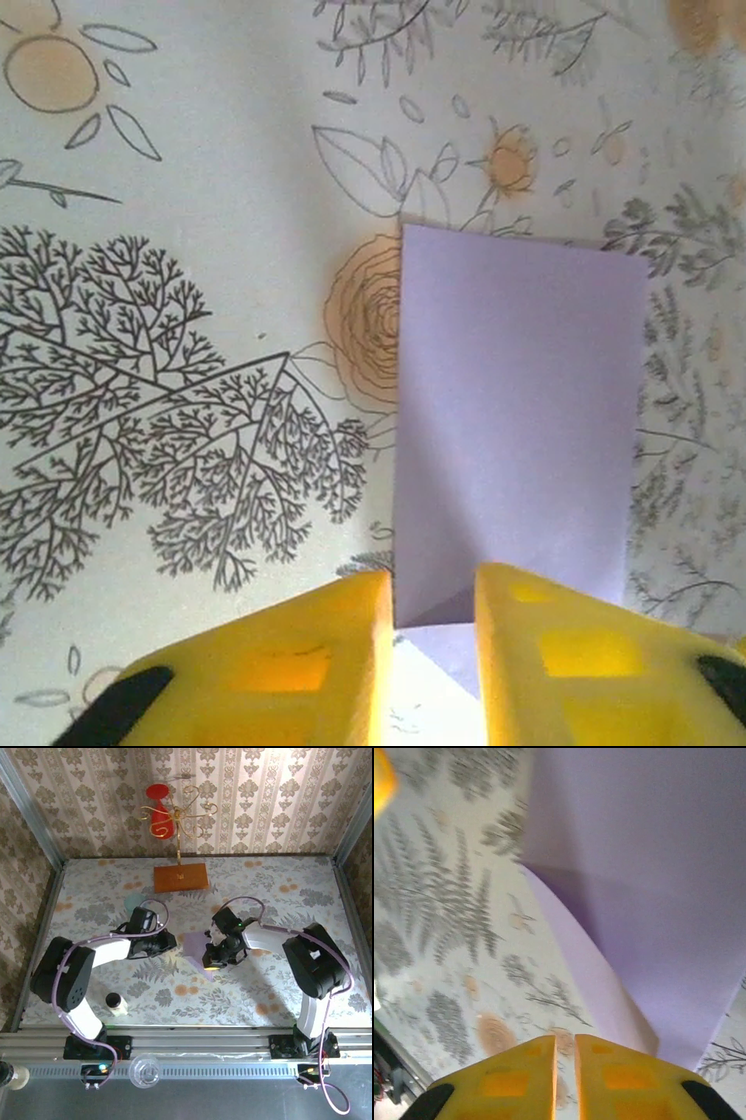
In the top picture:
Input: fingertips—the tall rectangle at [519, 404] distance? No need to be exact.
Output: About 0.08m straight-line.
